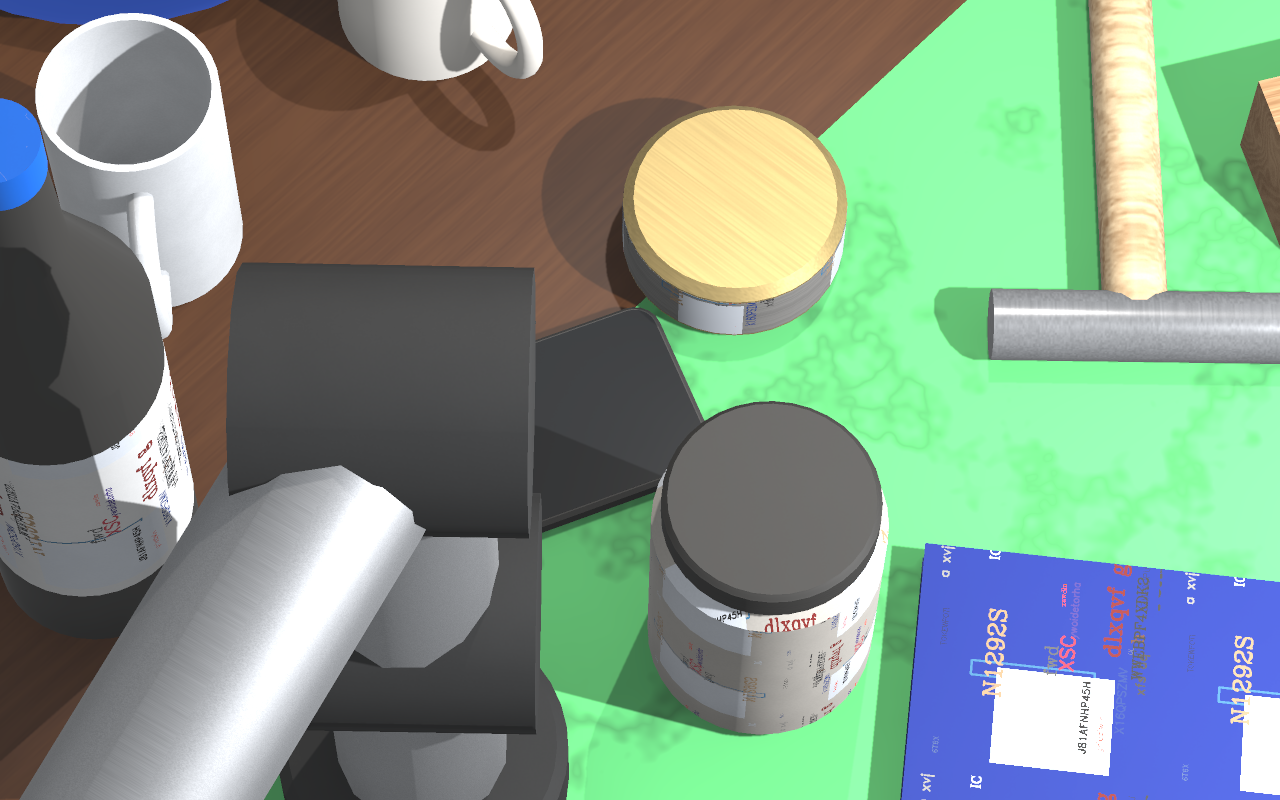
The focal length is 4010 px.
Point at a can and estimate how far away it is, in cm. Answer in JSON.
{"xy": [734, 220], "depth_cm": 151.0}
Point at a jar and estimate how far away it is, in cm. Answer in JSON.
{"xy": [765, 567], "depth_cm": 135.4}
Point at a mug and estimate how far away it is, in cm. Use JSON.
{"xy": [142, 116], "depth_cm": 152.5}
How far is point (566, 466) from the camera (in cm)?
149.4
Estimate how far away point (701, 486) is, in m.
1.367
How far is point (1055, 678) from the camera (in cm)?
145.3
